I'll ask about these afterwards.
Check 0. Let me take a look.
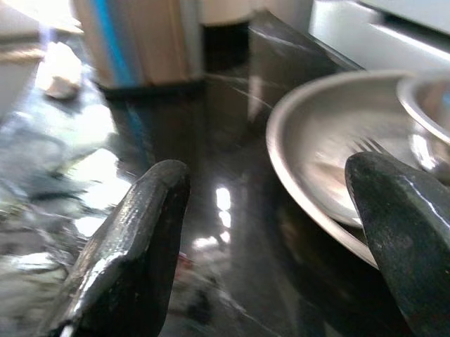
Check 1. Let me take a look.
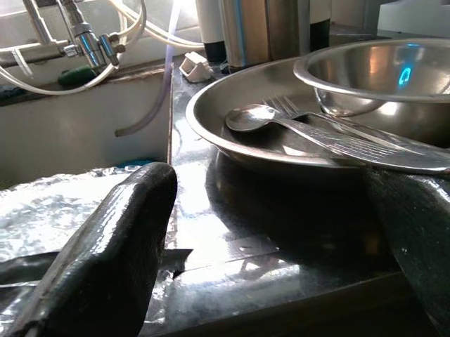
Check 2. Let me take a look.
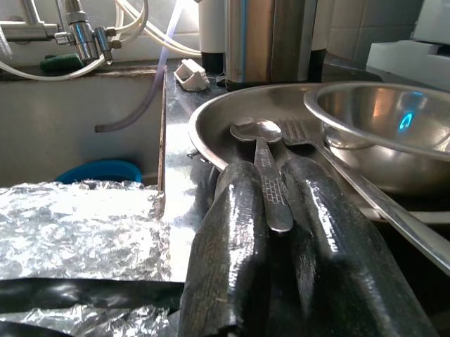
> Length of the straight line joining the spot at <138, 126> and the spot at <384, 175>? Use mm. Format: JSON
{"estimate_mm": 471}
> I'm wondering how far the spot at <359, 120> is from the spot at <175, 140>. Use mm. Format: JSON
{"estimate_mm": 141}
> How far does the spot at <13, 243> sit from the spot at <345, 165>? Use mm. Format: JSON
{"estimate_mm": 164}
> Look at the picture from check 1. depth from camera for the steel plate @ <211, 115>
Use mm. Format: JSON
{"estimate_mm": 204}
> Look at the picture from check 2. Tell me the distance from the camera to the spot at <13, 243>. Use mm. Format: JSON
{"estimate_mm": 114}
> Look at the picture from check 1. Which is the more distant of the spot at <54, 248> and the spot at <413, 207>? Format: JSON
{"estimate": "spot at <54, 248>"}
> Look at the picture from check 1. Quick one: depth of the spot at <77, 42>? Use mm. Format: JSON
{"estimate_mm": 340}
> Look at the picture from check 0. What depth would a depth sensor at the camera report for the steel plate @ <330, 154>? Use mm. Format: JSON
{"estimate_mm": 188}
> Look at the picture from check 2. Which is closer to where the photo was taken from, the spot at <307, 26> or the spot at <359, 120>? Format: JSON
{"estimate": "spot at <359, 120>"}
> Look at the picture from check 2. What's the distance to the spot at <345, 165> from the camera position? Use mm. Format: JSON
{"estimate_mm": 153}
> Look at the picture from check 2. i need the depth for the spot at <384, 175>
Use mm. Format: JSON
{"estimate_mm": 146}
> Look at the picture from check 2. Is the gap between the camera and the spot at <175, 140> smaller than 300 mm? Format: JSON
{"estimate": true}
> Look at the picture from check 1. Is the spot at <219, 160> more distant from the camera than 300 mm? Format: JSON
{"estimate": false}
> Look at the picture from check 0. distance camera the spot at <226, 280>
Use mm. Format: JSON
{"estimate_mm": 136}
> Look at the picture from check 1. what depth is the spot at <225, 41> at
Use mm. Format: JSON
{"estimate_mm": 347}
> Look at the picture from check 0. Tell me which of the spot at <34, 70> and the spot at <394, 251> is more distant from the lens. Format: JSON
{"estimate": "spot at <34, 70>"}
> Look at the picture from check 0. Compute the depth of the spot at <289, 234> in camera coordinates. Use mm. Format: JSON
{"estimate_mm": 154}
